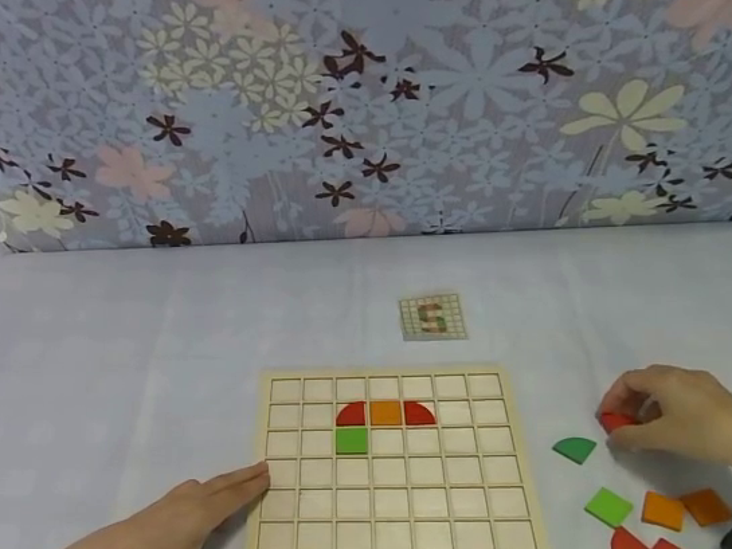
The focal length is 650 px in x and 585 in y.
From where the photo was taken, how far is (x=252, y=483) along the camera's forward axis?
48.4 cm

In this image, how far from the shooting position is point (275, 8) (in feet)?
1.647

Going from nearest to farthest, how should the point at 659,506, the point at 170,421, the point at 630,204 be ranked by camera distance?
the point at 659,506 < the point at 170,421 < the point at 630,204

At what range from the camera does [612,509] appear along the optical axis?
1.613 feet

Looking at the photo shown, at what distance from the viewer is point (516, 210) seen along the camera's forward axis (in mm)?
722

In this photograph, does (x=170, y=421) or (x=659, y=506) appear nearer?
(x=659, y=506)

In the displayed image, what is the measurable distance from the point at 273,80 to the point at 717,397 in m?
0.432

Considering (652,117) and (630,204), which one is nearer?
(652,117)

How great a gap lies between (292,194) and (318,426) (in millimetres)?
277

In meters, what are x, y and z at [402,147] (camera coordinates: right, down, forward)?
(0.033, -0.132, 0.630)

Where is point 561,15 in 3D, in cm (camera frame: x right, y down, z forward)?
(13.5, -20.1, 48.9)

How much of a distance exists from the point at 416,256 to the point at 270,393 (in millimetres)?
249

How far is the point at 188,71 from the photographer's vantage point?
0.549 metres

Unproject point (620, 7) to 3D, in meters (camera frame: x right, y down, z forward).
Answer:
(0.176, -0.207, 0.493)

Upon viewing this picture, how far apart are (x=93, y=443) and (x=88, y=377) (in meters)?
0.085

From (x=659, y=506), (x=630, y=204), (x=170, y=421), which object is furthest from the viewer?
(x=630, y=204)

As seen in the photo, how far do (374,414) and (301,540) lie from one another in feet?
0.438

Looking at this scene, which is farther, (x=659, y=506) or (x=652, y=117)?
(x=652, y=117)

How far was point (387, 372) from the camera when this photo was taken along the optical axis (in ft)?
1.949

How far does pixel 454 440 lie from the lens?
0.539 meters

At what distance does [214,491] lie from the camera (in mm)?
459

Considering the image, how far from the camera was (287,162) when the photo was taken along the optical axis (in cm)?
64.2

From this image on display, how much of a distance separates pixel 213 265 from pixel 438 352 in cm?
28.6
